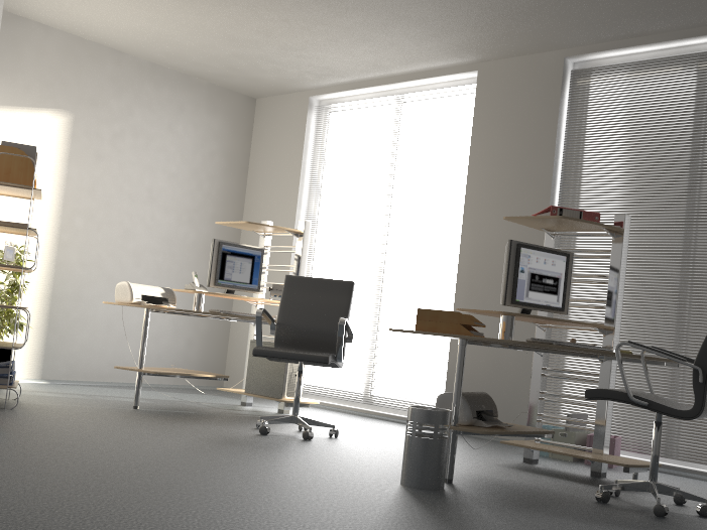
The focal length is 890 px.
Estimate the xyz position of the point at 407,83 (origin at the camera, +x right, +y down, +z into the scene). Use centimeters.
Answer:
(48, -159, 788)

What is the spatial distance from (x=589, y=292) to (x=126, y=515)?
4.29m

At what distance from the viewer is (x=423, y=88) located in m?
7.88

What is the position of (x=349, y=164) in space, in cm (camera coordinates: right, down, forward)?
(-4, -92, 828)

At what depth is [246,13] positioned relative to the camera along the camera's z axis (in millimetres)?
6793

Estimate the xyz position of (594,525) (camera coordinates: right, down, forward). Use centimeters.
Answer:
(99, 107, 362)

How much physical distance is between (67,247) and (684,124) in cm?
509

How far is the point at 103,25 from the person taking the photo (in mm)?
7471

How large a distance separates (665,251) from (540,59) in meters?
1.84

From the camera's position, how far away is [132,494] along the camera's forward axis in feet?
10.8

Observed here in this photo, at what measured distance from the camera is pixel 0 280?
7.37 meters

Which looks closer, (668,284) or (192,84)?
(668,284)

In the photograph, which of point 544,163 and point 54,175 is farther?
point 54,175

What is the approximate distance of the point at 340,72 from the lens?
315 inches

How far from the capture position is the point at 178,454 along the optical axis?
437cm

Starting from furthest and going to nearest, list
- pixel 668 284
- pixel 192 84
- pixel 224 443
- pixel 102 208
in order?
pixel 192 84, pixel 102 208, pixel 668 284, pixel 224 443

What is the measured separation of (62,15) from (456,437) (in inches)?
197

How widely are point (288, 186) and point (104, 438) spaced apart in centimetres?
444

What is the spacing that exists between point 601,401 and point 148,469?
271 centimetres

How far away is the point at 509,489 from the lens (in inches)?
172

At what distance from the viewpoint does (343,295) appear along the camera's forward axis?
6.06 meters

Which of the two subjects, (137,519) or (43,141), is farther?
(43,141)

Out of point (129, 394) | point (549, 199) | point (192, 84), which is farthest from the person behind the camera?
point (192, 84)
